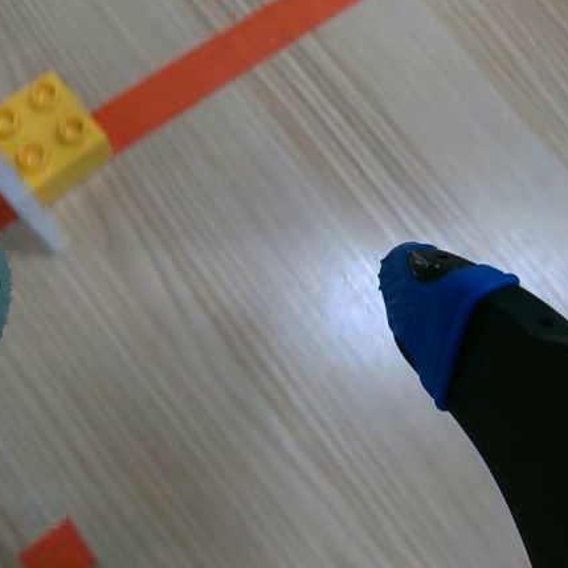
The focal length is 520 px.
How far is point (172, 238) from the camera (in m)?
0.194
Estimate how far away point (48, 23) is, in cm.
20.5
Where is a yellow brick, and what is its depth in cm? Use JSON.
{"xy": [44, 134], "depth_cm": 17.6}
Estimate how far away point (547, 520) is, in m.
0.075
